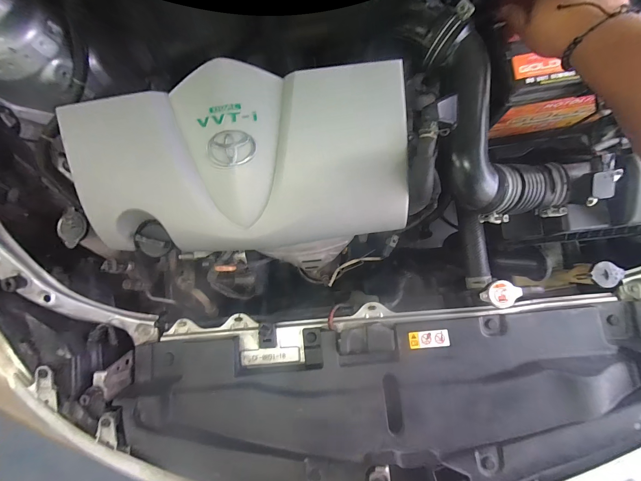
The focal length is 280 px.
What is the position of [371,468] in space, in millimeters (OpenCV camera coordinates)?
(77, 347, 423)

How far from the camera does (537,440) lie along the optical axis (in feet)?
1.327

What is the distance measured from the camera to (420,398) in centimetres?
44.1

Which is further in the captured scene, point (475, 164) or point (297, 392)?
point (297, 392)

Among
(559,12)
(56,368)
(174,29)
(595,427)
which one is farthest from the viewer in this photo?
(174,29)

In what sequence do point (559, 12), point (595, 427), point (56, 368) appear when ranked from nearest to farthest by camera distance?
point (559, 12) → point (595, 427) → point (56, 368)

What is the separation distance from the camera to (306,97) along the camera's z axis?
1.170 ft

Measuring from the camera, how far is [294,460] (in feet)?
1.423

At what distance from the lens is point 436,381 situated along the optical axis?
44.1 centimetres

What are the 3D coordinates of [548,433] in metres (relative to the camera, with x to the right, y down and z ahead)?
(0.329, 0.280, 0.402)

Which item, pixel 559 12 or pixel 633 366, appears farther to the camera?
pixel 633 366

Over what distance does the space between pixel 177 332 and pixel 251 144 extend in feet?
1.240

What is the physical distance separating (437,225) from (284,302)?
0.562 metres

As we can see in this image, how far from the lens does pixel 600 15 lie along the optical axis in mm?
295

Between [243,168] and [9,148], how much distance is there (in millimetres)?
445

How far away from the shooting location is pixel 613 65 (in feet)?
0.869

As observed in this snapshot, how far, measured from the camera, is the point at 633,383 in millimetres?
408

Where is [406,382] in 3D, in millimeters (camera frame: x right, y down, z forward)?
(140, 229, 450)

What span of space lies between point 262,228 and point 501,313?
413 mm

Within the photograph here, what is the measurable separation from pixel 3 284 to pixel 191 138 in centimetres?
37.9

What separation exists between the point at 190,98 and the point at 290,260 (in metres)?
0.358

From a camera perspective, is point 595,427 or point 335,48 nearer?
point 595,427

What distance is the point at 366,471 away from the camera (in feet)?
1.385
